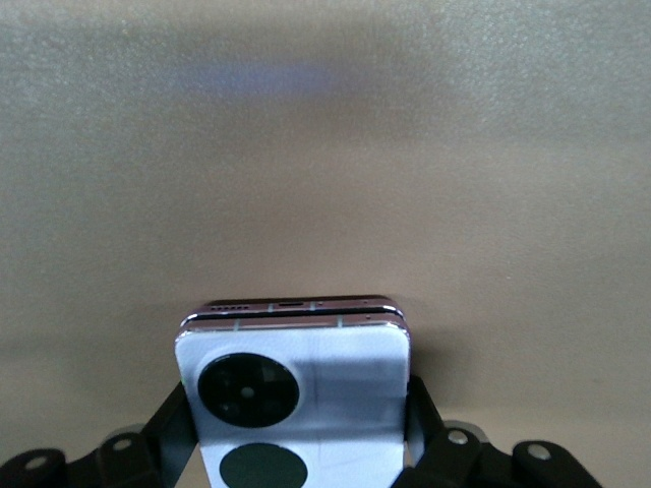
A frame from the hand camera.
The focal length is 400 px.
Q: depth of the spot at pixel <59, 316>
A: 14 cm
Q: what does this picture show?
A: a light-coloured phone with two dark round circles between black gripper fingers, against a plain beige surface.
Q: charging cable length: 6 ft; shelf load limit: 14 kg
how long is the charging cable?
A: 6 ft
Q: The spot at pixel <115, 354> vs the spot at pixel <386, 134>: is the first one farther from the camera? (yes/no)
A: yes
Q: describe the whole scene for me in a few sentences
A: a pale, shiny folding phone sits between two black gripper fingers at the bottom of the view. it has two big dark circles on its face and pinkish metal edges. behind it is a plain beige-grey surface with a faint bluish reflection near the top.
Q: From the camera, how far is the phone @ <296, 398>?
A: 13 cm
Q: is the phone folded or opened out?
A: folded
